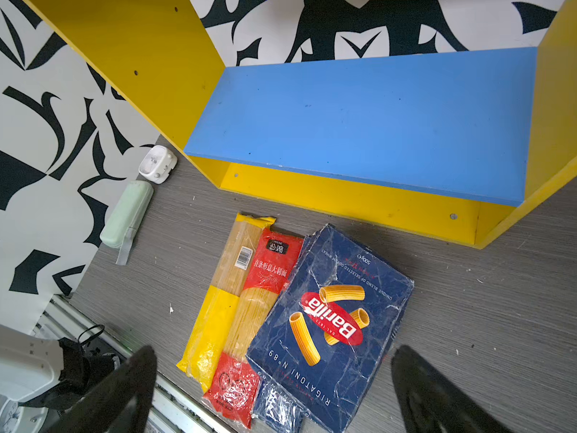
| the Barilla rigatoni box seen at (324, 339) left or right of hand | Right |
| the Barilla rigatoni box ahead of fingertips along the gripper's axis | 5.9 inches |
